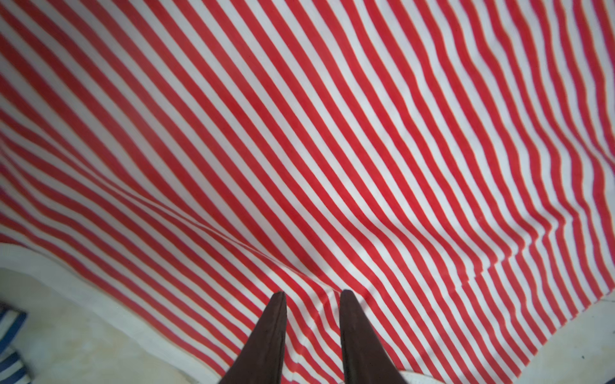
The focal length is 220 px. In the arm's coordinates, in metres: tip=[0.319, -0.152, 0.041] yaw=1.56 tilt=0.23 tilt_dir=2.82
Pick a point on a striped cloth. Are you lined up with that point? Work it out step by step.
Striped cloth: pixel (299, 133)
Where the gripper would land: (303, 261)
Gap right in the picture ≈ -0.001 m
Gap up in the picture ≈ 0.069 m
Picture right, in the arm's axes = (cos(yaw), sin(yaw)) = (cos(1.56), sin(1.56)) = (0.011, 1.000)
Picture up, in the arm's axes = (-sin(yaw), cos(yaw)) = (-1.000, 0.011)
Move = gap right * picture right + gap up * picture up = -0.001 * (0.011, 1.000) + 0.069 * (-1.000, 0.011) = (-0.069, 0.000) m
Goal = tip + move = (0.319, -0.152) + (-0.069, 0.000) = (0.250, -0.152) m
Distance to move = sqrt((-0.069)^2 + 0.000^2) = 0.069 m
Lined up (within 0.02 m)? 0.069 >= 0.02, so no
